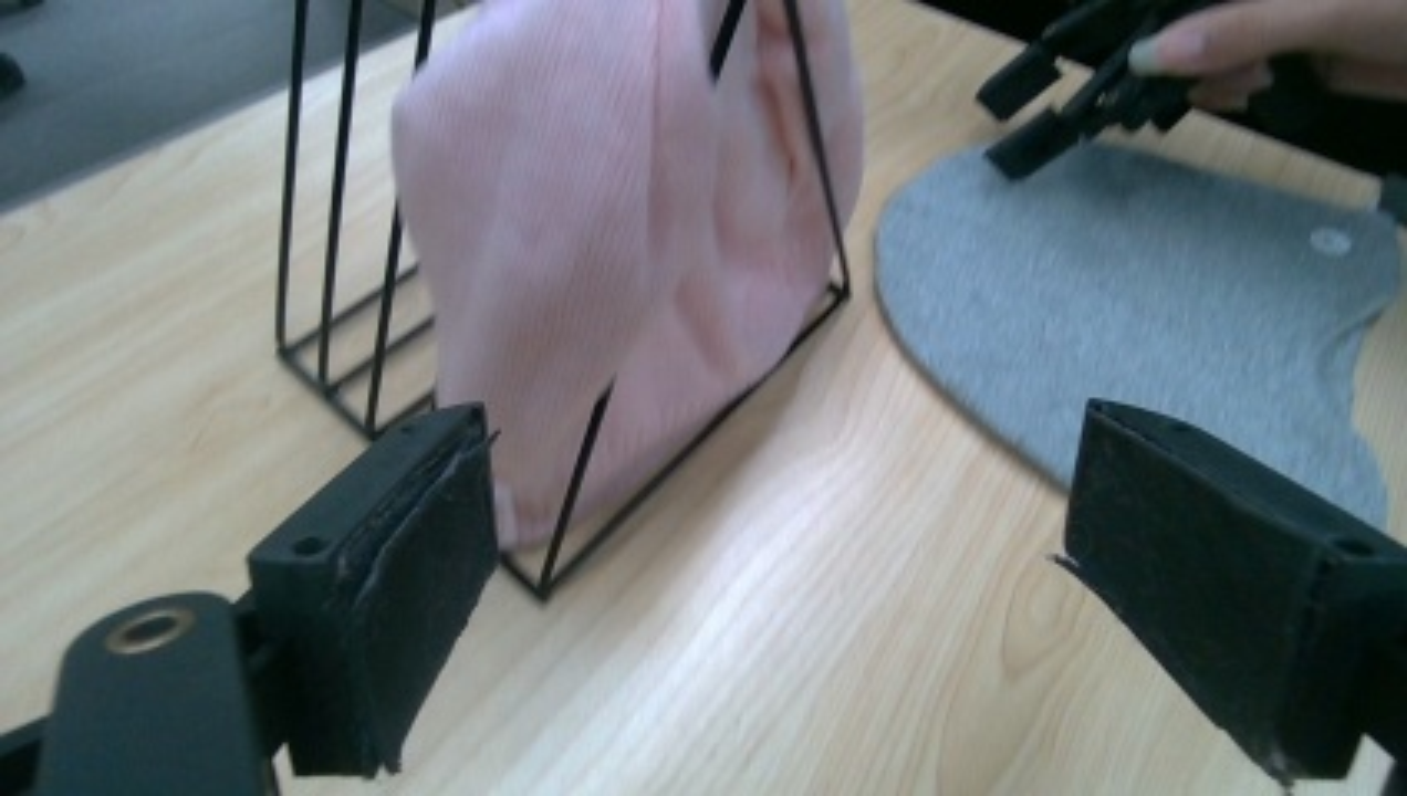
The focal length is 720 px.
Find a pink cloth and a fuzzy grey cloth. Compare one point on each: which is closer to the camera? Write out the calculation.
Pink cloth: at (608, 184), depth ≈ 13.7 cm
Fuzzy grey cloth: at (1136, 280), depth ≈ 34.7 cm
Depths: 13.7 < 34.7
Answer: pink cloth
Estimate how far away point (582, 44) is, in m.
0.132
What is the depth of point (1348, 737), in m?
0.065
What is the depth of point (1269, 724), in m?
0.067
